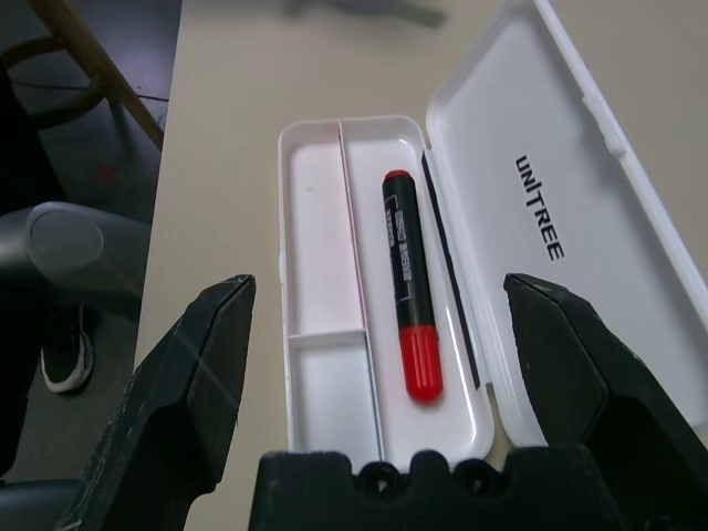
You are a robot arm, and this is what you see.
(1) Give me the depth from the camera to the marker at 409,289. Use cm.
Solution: 20.9 cm
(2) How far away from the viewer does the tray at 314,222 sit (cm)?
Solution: 24.2 cm
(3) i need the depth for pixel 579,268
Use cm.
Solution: 16.4 cm
